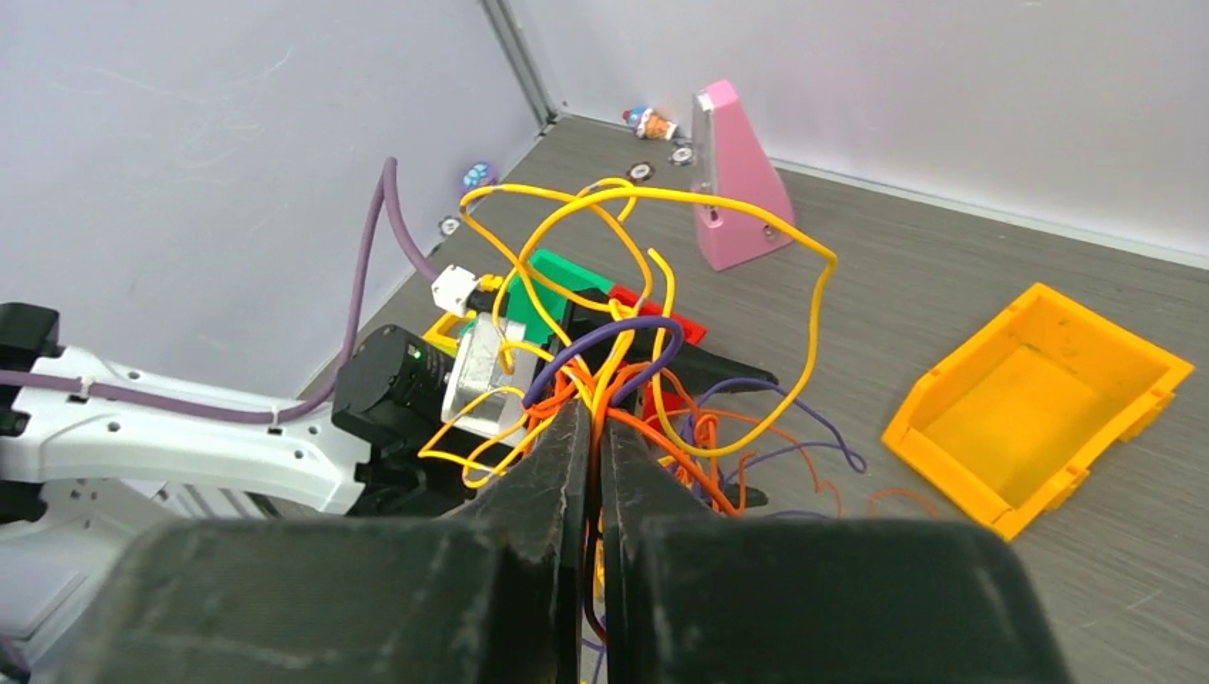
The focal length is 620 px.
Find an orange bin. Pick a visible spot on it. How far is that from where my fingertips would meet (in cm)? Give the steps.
Where the fingertips would meet: pixel (595, 414), depth ≈ 14.9 cm
Orange bin: pixel (1027, 399), depth ≈ 53.6 cm
Forward = object depth − fingertip depth = 53.6 − 14.9 = 38.7 cm
Right of the fingertips ≈ 37.1 cm
Down from the fingertips ≈ 3.2 cm
Distance = √(forward² + right² + down²) = √(38.7² + 37.1² + 3.2²) = 53.7 cm
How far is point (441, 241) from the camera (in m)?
0.999
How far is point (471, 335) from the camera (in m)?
0.288
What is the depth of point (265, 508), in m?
0.741
